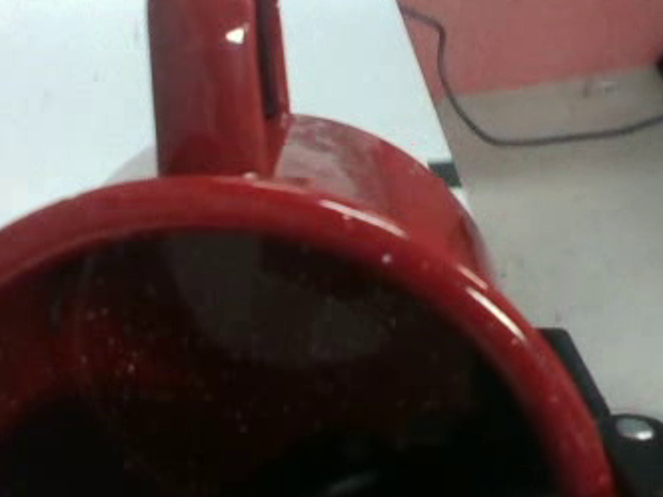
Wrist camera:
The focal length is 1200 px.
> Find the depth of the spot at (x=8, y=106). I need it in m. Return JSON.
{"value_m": 0.56}
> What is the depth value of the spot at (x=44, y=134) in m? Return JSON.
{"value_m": 0.55}
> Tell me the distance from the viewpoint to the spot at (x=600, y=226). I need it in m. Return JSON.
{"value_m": 1.27}
